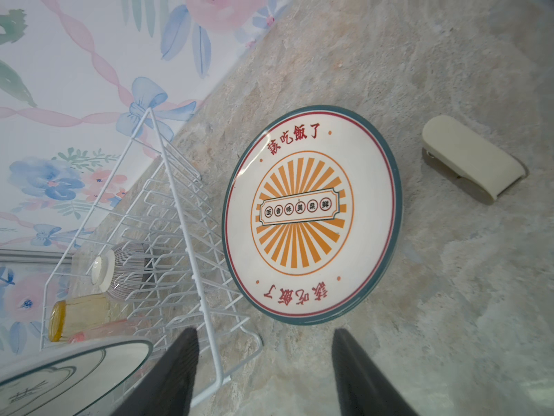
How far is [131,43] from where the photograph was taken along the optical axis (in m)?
0.366

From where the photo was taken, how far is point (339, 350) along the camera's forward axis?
0.286ft

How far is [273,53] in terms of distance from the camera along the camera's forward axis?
36.0cm

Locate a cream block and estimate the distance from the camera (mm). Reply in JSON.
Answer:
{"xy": [471, 162], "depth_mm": 164}

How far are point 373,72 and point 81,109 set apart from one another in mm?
506

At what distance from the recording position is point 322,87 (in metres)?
0.293

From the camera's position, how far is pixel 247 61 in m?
0.393

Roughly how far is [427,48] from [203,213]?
1.072 ft

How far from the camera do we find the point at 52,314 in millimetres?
392

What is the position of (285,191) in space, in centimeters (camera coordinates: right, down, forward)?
(0.8, -1.7, 26.6)

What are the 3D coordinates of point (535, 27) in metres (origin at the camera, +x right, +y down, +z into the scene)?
(0.195, -0.127, 0.188)

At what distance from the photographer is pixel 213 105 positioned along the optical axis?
428 millimetres

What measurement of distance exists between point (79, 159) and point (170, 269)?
35.3 centimetres

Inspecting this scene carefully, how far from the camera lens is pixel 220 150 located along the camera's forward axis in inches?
15.35

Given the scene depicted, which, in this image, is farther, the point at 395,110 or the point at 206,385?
the point at 206,385

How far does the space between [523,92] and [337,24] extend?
20.8 cm

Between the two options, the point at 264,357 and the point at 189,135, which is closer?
the point at 264,357

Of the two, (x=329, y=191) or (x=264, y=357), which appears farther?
(x=264, y=357)
